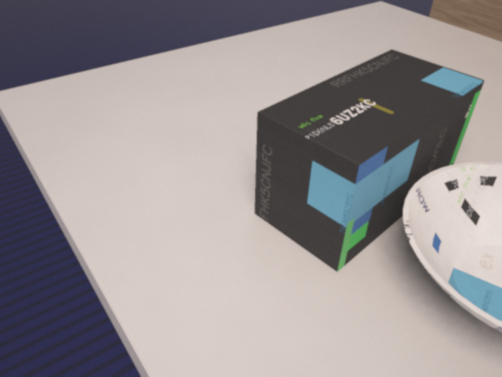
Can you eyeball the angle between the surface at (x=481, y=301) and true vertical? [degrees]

90°

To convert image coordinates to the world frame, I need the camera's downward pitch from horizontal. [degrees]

39°

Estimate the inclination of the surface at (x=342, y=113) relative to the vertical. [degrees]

90°

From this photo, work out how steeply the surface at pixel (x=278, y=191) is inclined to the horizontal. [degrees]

90°

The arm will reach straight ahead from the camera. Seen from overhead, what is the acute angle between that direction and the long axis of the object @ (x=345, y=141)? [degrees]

45°

